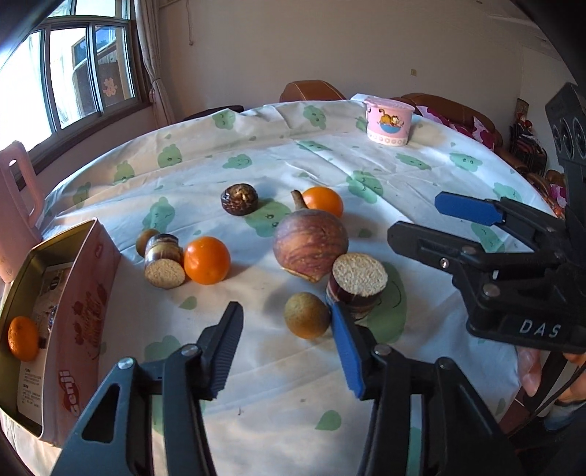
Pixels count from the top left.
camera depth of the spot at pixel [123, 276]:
0.16 metres.
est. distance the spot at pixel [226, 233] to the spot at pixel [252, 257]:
0.04 metres.
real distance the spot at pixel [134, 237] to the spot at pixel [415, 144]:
0.50 metres.
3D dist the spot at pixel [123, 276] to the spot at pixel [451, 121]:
3.02 metres.
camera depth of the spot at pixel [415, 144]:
0.36 metres.
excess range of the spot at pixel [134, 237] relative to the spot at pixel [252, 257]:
0.03 metres.
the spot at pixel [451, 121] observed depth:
1.74 metres.
